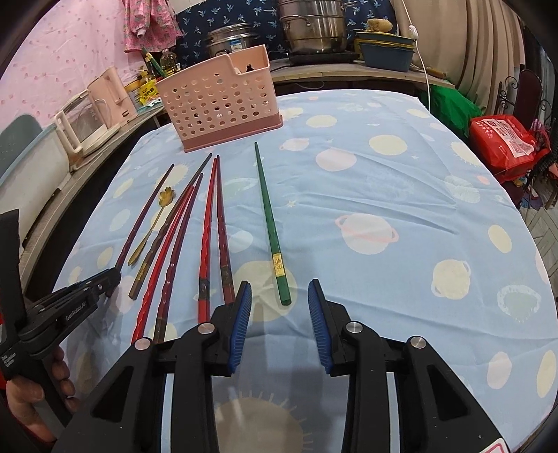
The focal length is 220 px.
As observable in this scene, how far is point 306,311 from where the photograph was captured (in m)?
0.136

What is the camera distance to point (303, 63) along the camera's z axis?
2.141 ft

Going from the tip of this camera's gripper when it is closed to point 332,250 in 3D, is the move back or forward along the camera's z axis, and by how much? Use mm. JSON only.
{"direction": "forward", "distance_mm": 33}

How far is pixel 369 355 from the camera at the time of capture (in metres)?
0.061

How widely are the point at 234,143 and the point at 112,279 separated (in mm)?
262

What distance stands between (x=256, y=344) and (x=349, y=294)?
0.071m

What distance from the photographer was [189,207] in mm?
232

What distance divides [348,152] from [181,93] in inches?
10.62

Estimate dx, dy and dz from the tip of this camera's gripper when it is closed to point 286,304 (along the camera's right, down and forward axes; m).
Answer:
(0.003, 0.011, 0.013)

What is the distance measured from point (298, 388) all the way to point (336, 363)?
64mm

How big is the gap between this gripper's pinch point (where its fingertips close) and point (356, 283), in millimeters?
53

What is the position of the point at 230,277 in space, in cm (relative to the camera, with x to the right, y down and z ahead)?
(-3.9, 3.3, 16.1)

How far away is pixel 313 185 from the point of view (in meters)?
0.213

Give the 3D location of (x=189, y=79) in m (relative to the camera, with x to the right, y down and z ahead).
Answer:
(-0.138, -0.235, 0.245)

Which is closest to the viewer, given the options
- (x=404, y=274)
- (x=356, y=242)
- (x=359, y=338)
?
(x=359, y=338)

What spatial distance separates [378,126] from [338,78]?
0.465m

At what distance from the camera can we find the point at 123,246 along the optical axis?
22.0cm

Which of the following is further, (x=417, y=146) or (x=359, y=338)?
(x=417, y=146)

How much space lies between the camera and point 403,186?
188 millimetres

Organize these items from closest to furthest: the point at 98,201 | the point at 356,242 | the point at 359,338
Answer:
the point at 359,338, the point at 356,242, the point at 98,201

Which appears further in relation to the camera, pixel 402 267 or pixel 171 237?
pixel 171 237

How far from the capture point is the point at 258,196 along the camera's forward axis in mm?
219

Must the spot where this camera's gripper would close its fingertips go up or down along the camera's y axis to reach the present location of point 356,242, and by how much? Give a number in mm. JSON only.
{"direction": "up", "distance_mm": 30}

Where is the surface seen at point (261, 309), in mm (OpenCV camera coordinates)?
(-14, 52, 143)

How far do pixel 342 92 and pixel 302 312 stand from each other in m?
0.486

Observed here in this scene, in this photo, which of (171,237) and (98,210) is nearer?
(171,237)

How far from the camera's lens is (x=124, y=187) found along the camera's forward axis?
333mm
